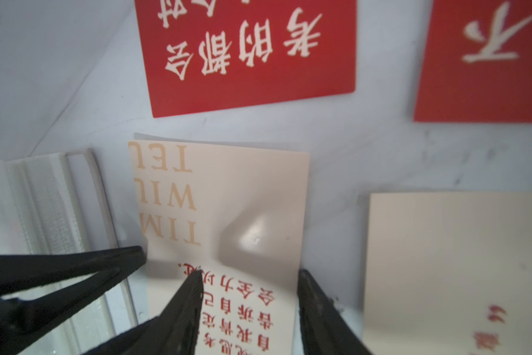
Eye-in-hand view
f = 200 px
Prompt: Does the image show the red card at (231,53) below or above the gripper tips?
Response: In the image, the red card at (231,53) is above the gripper tips.

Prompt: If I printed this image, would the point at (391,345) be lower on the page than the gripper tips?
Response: Yes.

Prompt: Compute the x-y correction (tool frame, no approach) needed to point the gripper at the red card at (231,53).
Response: Translate 0.8 cm to the left and 9.2 cm up.

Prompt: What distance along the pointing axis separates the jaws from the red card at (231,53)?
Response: Around 3.6 cm forward.

